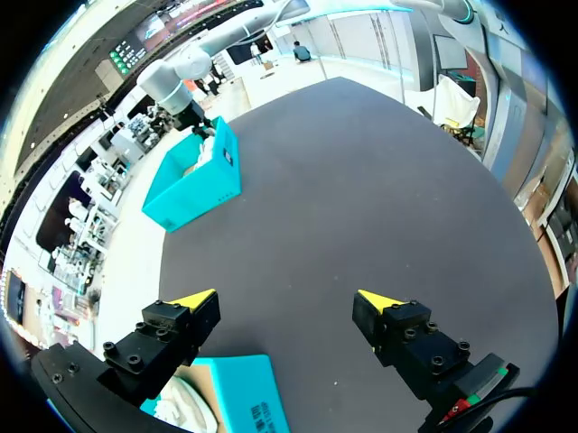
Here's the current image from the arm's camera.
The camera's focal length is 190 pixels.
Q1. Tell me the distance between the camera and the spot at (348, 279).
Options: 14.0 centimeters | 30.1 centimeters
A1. 30.1 centimeters

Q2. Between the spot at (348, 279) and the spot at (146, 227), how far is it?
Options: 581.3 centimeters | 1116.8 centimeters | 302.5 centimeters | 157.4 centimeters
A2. 302.5 centimeters

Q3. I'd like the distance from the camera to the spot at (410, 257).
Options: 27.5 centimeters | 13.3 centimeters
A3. 27.5 centimeters

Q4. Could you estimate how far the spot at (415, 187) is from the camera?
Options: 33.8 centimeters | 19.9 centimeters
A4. 33.8 centimeters

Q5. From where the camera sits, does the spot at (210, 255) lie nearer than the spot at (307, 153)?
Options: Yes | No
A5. Yes

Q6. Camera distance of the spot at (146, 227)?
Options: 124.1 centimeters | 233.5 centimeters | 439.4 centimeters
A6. 233.5 centimeters

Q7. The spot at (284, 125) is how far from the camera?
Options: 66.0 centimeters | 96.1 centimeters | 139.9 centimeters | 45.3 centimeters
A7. 66.0 centimeters

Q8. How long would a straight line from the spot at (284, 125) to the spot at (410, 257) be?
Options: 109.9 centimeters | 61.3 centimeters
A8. 61.3 centimeters

